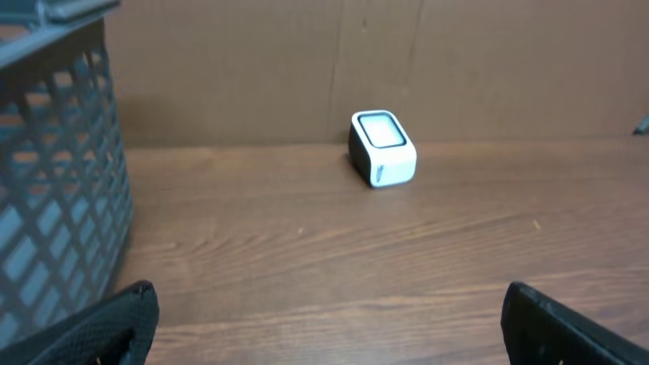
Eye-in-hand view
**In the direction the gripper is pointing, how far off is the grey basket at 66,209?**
~138 mm.

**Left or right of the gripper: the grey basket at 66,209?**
Left.

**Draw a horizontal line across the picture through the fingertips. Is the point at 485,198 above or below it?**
Above.

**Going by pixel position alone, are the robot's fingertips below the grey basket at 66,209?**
Yes.

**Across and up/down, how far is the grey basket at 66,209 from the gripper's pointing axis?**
Left: 193 mm, down: 52 mm.

